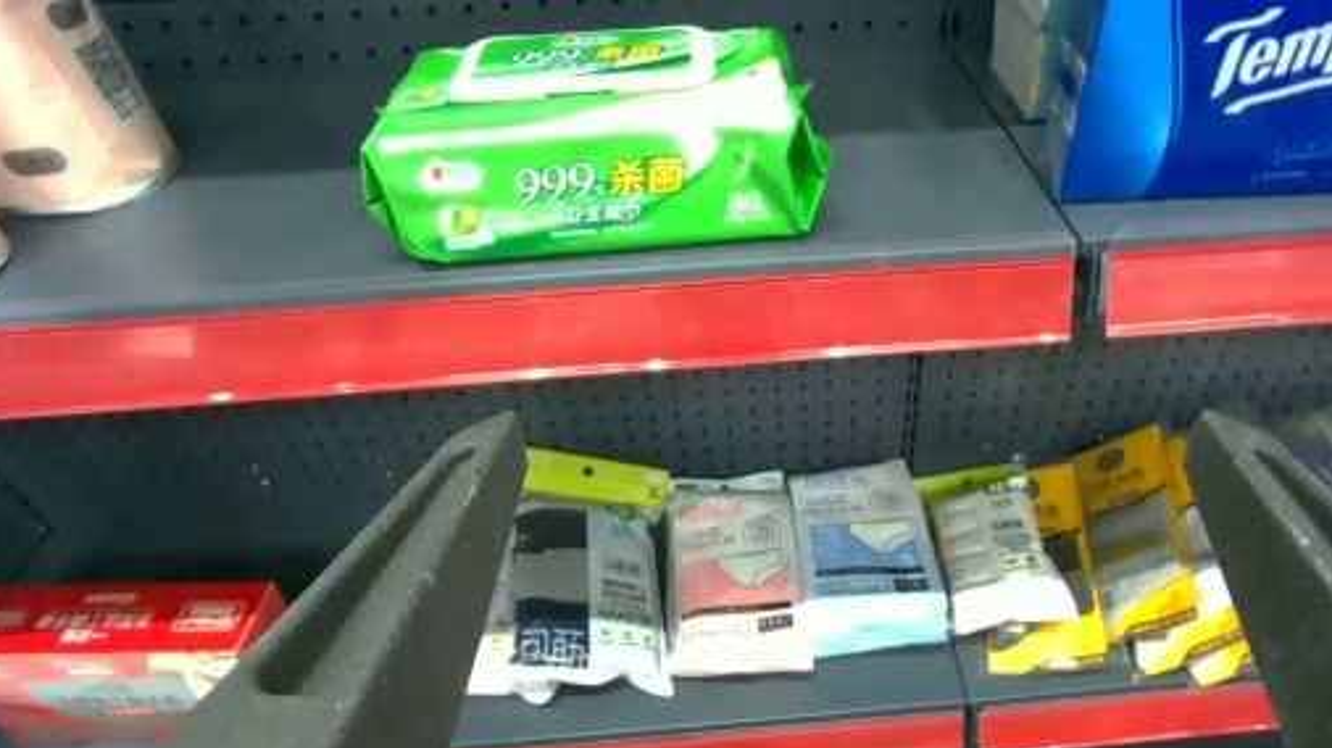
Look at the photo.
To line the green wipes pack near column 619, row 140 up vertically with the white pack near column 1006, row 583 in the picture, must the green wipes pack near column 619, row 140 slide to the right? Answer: yes
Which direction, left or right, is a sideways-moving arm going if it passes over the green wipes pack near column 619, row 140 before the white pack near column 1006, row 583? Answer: right
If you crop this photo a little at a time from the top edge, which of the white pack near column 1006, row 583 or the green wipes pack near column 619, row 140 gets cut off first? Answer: the green wipes pack
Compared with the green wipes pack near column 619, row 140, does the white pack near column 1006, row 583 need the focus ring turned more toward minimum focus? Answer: no
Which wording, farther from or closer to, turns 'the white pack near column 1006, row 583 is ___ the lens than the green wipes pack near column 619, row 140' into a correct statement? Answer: farther from
